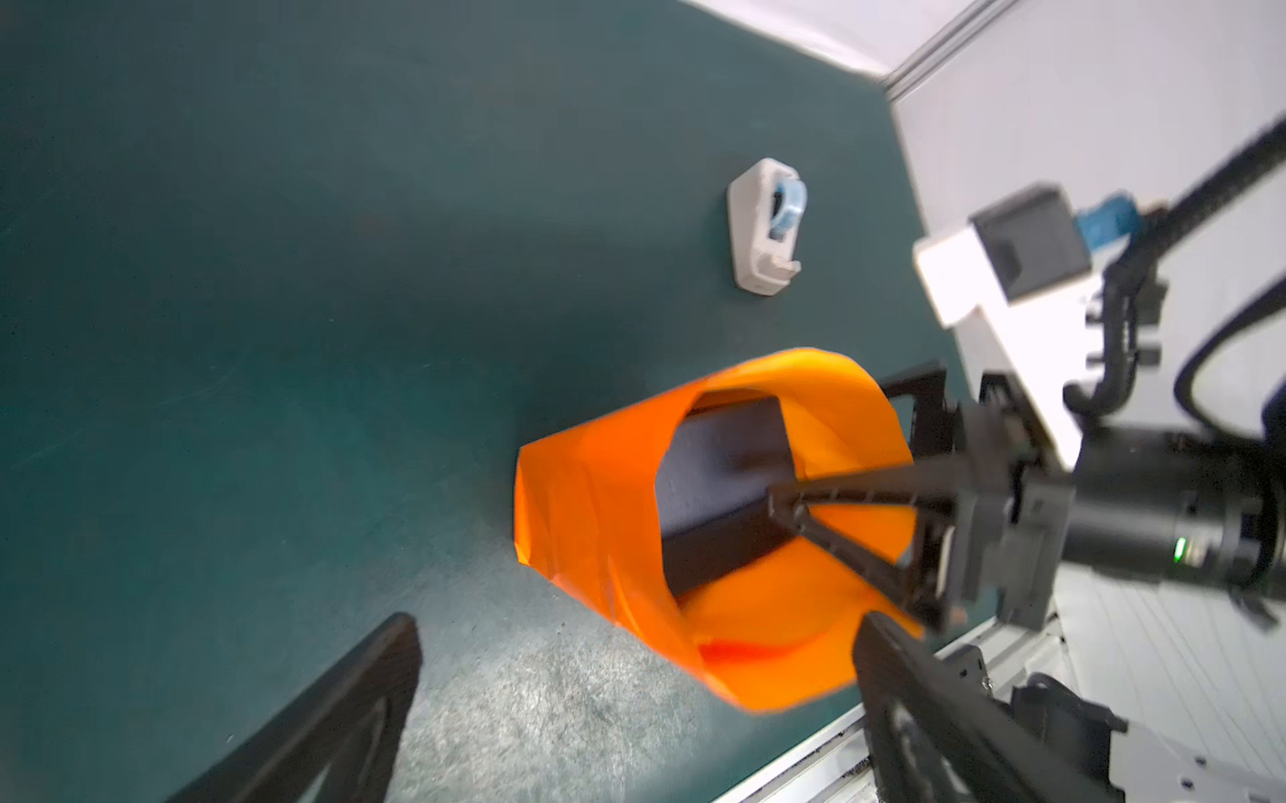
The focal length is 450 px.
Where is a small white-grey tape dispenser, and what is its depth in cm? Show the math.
Pixel: (763, 231)
Endpoints: (729, 227), (799, 227)
Size in the image = 799 - 729 = 70 px
Real size ~ 6.8 cm
Depth = focal length * real size / size in the image = 450 * 6.8 / 70 = 43.7 cm
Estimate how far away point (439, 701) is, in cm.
26.9
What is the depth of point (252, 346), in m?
0.26
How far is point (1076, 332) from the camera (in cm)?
15.0
